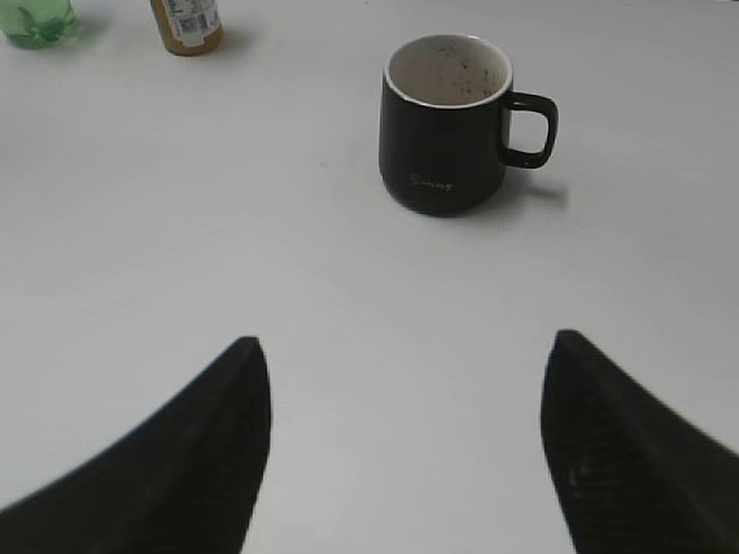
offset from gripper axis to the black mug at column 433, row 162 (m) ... right by 0.019 / down by 0.039
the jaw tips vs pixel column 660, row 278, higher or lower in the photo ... lower
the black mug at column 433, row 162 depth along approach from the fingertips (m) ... 0.281
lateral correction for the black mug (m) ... right by 0.019
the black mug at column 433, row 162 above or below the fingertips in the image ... above
